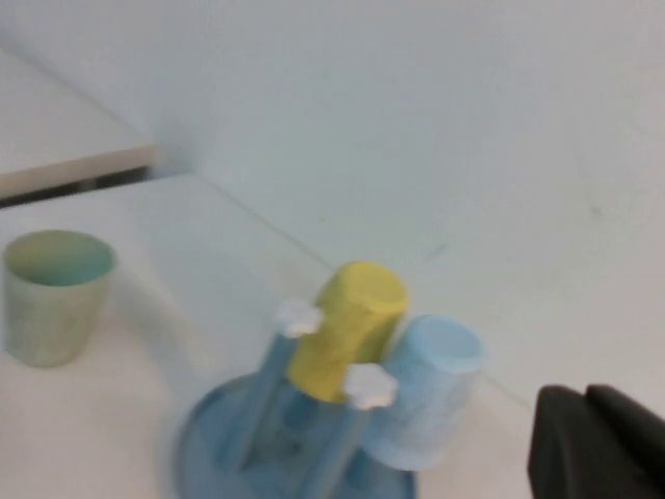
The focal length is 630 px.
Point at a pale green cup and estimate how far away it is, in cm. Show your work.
Position in the image: (58, 270)
Endpoints: (58, 230), (62, 363)
Apparent size = √((62 − 58)² + (363 − 230)²) = 133 px
Physical size ≈ 10.4 cm
Distance = focal length × physical size / apparent size = 630 × 10.4 / 133 = 49.3 cm
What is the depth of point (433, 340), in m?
0.408
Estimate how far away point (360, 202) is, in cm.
69.3
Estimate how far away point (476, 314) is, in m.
0.644
